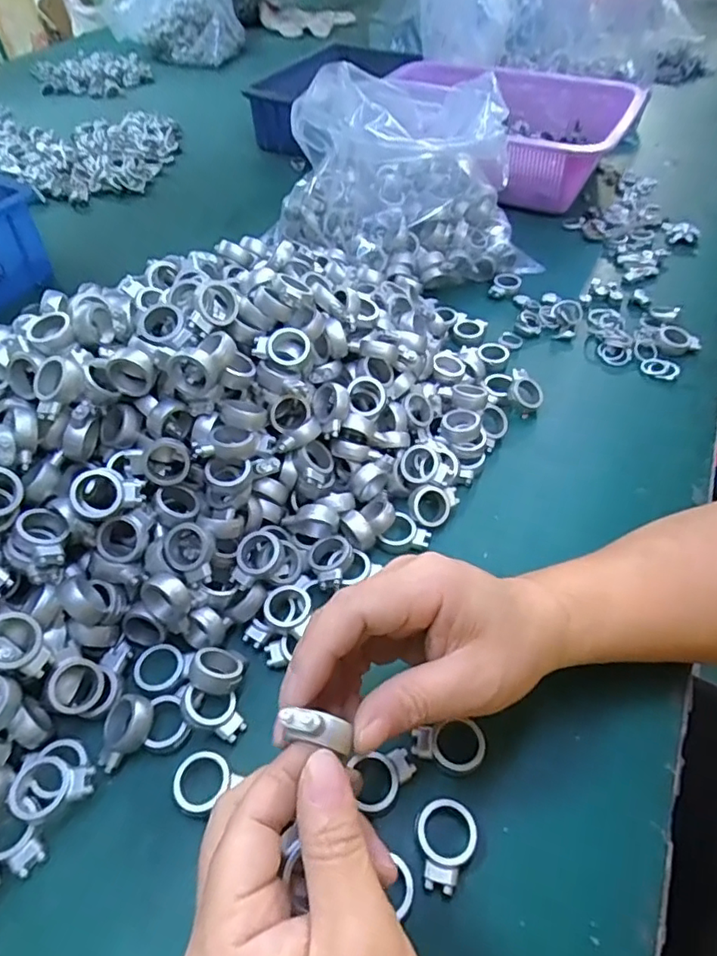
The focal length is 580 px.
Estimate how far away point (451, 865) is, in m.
0.25
